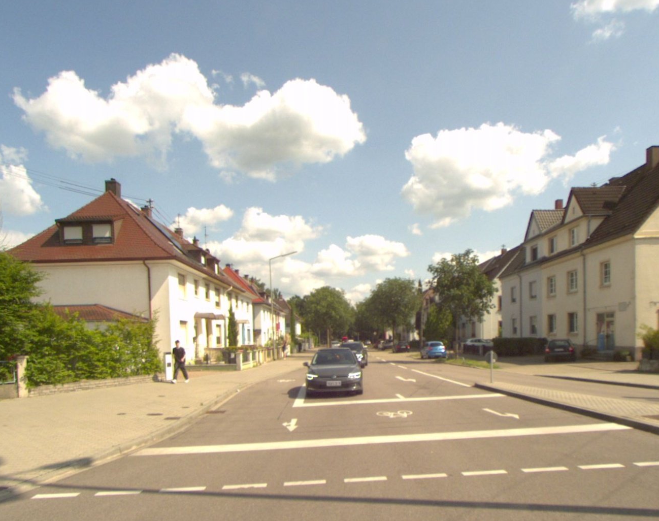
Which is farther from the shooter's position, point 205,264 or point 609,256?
point 205,264

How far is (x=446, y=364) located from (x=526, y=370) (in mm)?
6846

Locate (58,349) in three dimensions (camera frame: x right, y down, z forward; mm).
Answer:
(-8706, 2879, 14835)

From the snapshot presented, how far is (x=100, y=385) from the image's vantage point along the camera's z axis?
15.7 meters

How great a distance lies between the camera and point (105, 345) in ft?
53.1

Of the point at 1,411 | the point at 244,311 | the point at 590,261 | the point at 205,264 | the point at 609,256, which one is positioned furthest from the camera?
the point at 244,311

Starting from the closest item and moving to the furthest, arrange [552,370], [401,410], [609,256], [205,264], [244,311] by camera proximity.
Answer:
[401,410] → [552,370] → [609,256] → [205,264] → [244,311]

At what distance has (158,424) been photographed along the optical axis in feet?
32.4

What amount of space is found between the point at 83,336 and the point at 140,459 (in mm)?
9844

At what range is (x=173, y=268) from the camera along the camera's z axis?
26.9 meters

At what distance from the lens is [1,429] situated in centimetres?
939

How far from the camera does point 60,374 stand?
14.8m

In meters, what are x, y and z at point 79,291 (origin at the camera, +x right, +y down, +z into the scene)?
(-13.79, 1.83, 26.14)

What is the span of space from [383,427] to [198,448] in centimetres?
354

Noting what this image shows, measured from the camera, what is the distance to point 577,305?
3200 centimetres

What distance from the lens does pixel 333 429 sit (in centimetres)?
882

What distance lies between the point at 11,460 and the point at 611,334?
30.8m

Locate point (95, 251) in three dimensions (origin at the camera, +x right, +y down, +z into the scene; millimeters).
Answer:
(-12926, -317, 26553)

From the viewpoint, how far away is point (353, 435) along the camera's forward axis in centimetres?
834

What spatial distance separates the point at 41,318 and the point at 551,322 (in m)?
34.3

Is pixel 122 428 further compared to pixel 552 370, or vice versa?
pixel 552 370

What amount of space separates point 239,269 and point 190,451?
6034 cm

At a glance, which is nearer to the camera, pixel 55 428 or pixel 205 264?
pixel 55 428
